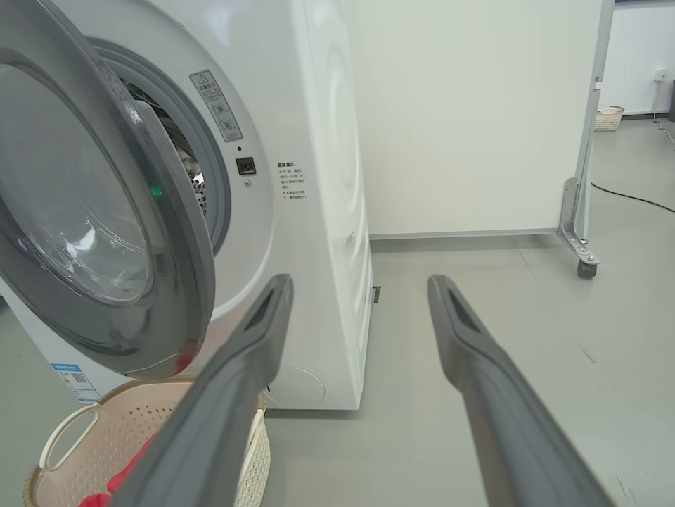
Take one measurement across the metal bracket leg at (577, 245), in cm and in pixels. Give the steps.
Actual size ≈ 24.6 cm
Opposite edges: (563, 192), (586, 277)
Apparent size = √((586 - 563)² + (277 - 192)²) = 88 px
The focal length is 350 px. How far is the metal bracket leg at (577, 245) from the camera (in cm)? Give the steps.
Depth = focal length × actual size / apparent size = 350 × 24.6 / 88 = 97.8 cm
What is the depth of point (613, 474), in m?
0.49
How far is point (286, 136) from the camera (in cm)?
37.9
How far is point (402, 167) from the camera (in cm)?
97.3
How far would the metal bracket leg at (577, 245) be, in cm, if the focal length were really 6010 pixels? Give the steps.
Depth = focal length × actual size / apparent size = 6010 × 24.6 / 88 = 1680.1 cm
